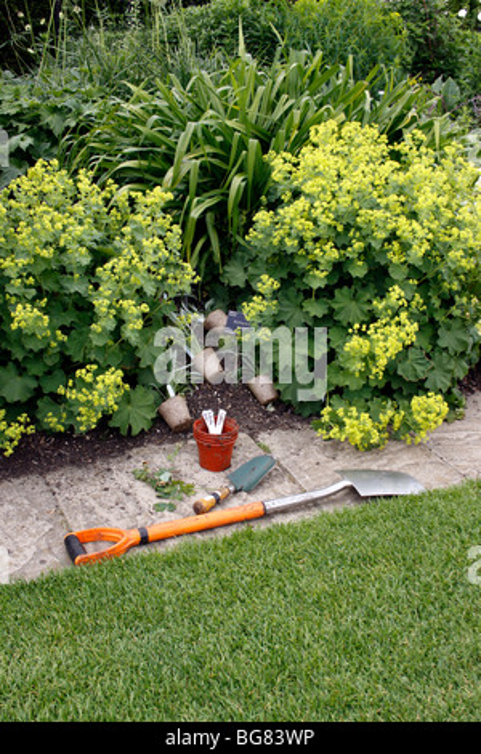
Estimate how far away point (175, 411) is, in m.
3.389
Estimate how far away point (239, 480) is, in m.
3.006
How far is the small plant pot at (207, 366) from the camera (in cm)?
369.3
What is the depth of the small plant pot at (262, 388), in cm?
360.5
